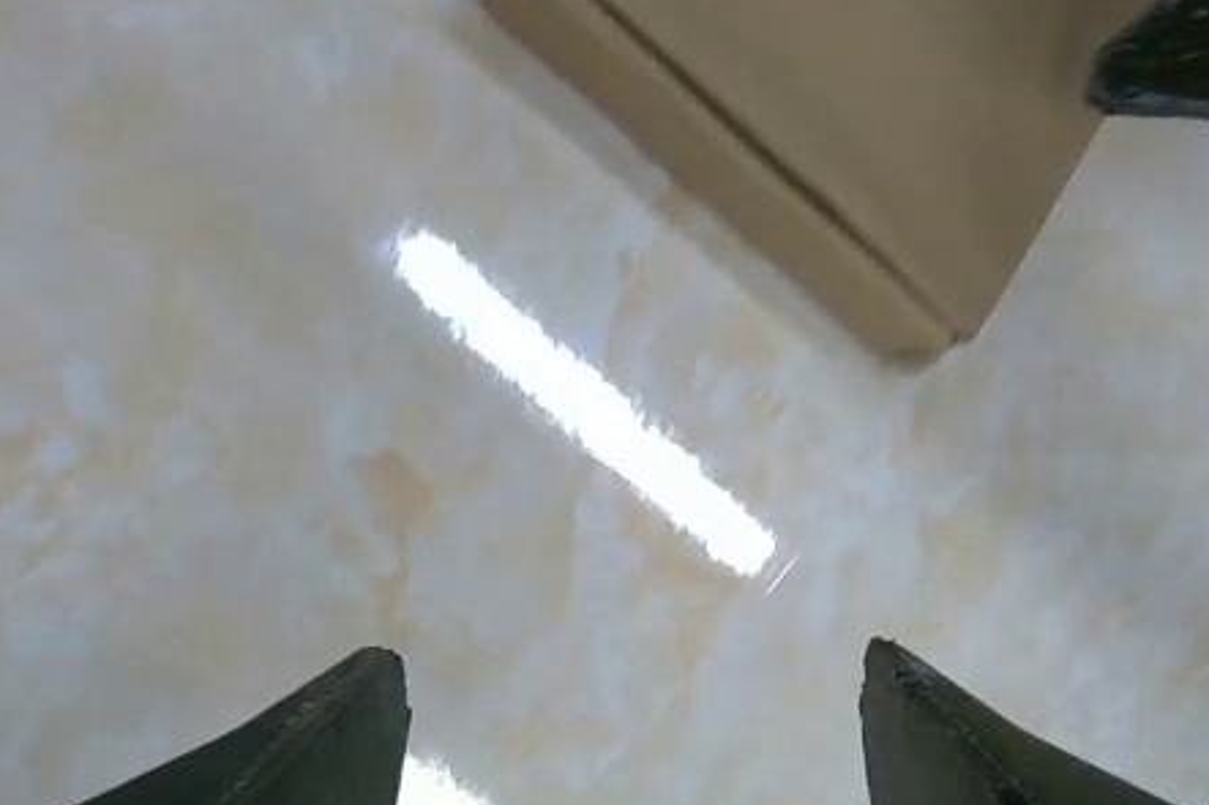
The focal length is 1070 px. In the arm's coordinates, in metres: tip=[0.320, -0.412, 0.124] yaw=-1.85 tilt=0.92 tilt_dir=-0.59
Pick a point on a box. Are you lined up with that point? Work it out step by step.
Box: pixel (847, 58)
Spot straight below the gripper: (466, 614)
Offset right in the picture ≈ 0.077 m
Offset up in the picture ≈ 0.123 m
Picture right, in the arm's axes = (cos(yaw), sin(yaw)) = (cos(-1.85), sin(-1.85)) = (-0.276, -0.961)
Picture up, in the arm's axes = (-sin(yaw), cos(yaw)) = (0.961, -0.276)
Move = offset right × picture right + offset up × picture up = 0.077 × (-0.276, -0.961) + 0.123 × (0.961, -0.276) = (0.097, -0.108) m
New position = tip + move = (0.320, -0.412) + (0.097, -0.108) = (0.417, -0.520) m
Distance to move = √(0.097² + (-0.108)²) = 0.145 m
Lined up (within 0.02 m)? 0.145 ≥ 0.02, so no
